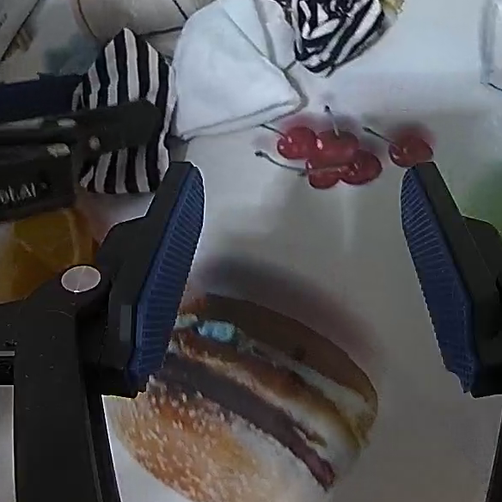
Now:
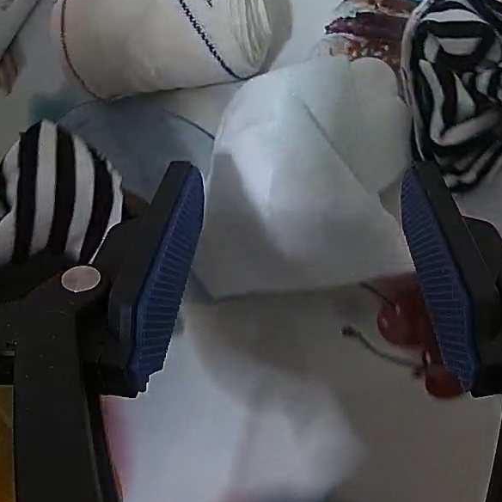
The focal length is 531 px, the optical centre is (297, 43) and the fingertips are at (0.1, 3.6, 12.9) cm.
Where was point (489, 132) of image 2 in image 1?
[335, 29]
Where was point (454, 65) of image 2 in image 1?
out of view
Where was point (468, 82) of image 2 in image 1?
[324, 5]
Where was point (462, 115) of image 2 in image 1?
[320, 22]
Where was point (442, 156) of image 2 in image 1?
[309, 47]
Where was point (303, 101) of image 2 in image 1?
[228, 14]
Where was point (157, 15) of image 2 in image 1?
out of view
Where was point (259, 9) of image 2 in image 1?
out of view
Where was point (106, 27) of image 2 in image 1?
out of view
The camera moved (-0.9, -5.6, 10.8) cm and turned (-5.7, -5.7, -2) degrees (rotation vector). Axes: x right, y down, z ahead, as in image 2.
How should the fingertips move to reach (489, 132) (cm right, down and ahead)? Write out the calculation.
Match in image 1: (335, 29)
Lens distortion: noticeable, but triangulation still works here
With the camera's turn undone = (335, 29) rotated by (5.7, 5.7, 2) degrees = (391, -22)
Shift in y = -22 - 132 = -154 px
Pixels from centre = -22 - 43 = -65 px
Depth = (focal length * move down - pixels from centre * move ahead) / shift = (531 * (-5.6) - (-65) * 10.8) / (-154) = (-2973.6 - (-702)) / (-154) = -2271.6 / (-154) = 14.8 cm
Right of the camera ~ 5.6 cm
Down from the camera ~ 2.6 cm
Offset = (right, down, depth) - fingertips = (5.6, 2.6, 14.8) - (0.1, 3.6, 12.9) = (5.5, -1.0, 1.9) cm
Is that point where the fingertips would close? no
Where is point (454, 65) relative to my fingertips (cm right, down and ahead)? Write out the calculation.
Match in image 1: out of view, so can't triangulate
Depth by eye ~ 15.9 cm
Right of the camera ~ 4.9 cm
Down from the camera ~ 0.7 cm
Offset = (right, down, depth) - fingertips = (4.9, 0.7, 15.9) - (0.1, 3.6, 12.9) = (4.8, -2.9, 3.0) cm
Is that point where the fingertips would close? no
